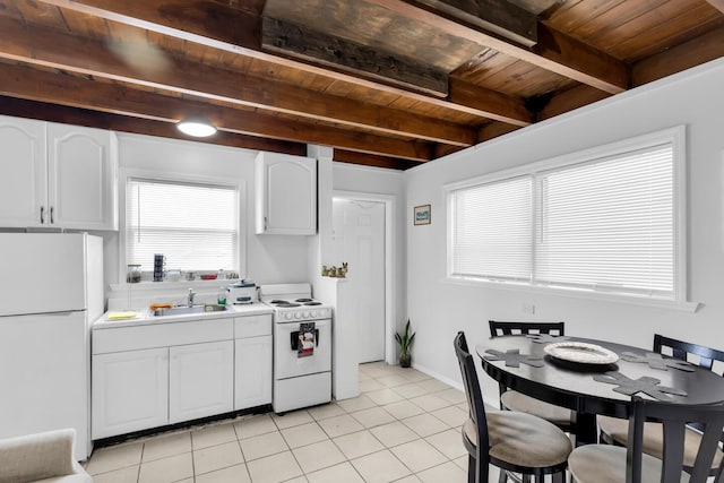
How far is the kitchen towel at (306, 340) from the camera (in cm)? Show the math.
Edge pixels: (307, 322), (306, 356)
Actual size ≈ 32.5 cm
Size in the image = sqrt((307 - 306)^2 + (356 - 322)^2) = 34 px
Focal length ≈ 360 px
Depth = focal length * actual size / size in the image = 360 * 32.5 / 34 = 344.1 cm
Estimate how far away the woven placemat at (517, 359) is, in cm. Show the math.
Edge pixels: (483, 357), (543, 358)
Actual size ≈ 32.1 cm
Size in the image = sqrt((543 - 483)^2 + (358 - 357)^2) = 60 px
Depth = focal length * actual size / size in the image = 360 * 32.1 / 60 = 192.6 cm
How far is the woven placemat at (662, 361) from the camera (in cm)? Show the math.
Edge pixels: (622, 352), (694, 371)
Actual size ≈ 39.2 cm
Size in the image = sqrt((694 - 622)^2 + (371 - 352)^2) = 74 px
Depth = focal length * actual size / size in the image = 360 * 39.2 / 74 = 190.7 cm
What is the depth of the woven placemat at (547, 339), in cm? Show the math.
Edge pixels: (527, 338), (570, 338)
Actual size ≈ 28.1 cm
Size in the image = 570 - 527 = 43 px
Depth = focal length * actual size / size in the image = 360 * 28.1 / 43 = 235.3 cm
